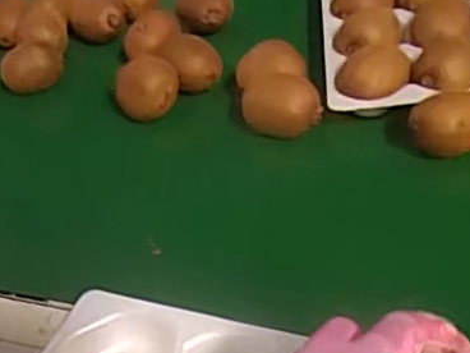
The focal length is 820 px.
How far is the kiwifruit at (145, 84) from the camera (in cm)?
77.1
